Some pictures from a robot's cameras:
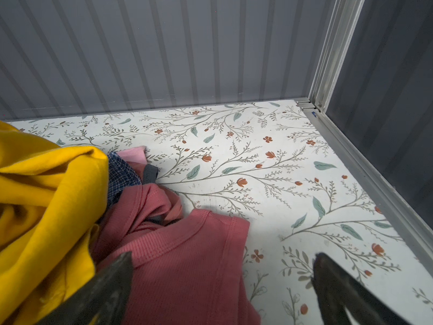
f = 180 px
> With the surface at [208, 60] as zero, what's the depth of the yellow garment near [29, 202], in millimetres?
-259 mm
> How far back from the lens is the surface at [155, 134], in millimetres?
361 mm
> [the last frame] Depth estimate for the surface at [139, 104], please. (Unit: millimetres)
468 mm
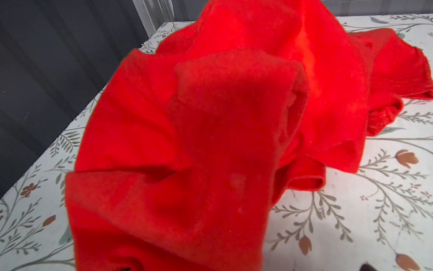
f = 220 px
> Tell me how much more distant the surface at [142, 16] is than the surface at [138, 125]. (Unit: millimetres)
273 mm
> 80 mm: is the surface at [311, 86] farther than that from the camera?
yes
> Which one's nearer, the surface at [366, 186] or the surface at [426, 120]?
the surface at [366, 186]
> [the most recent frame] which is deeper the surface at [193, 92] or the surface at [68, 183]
the surface at [68, 183]
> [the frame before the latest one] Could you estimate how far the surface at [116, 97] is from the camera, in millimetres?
453 mm
